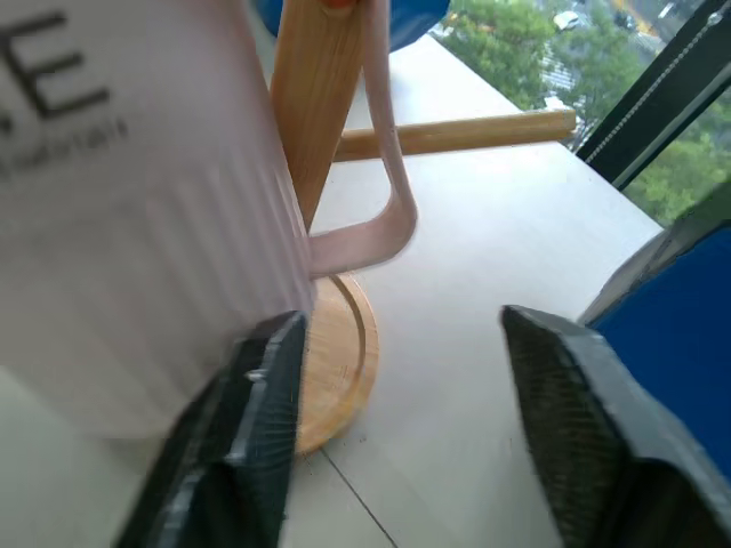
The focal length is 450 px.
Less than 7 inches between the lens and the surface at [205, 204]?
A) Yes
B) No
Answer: A)
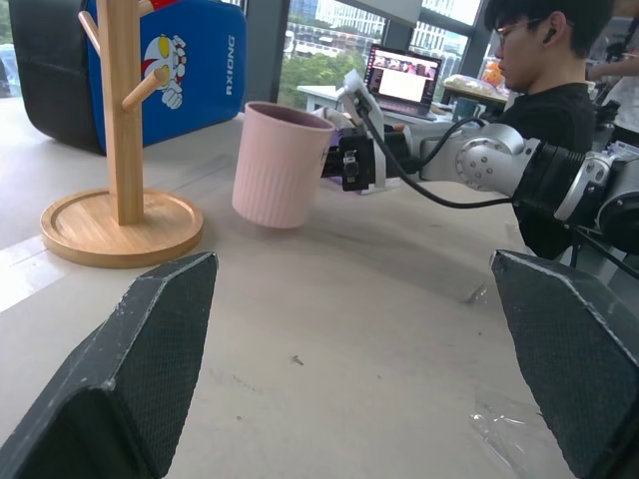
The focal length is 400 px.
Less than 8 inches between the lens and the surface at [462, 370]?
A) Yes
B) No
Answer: B)
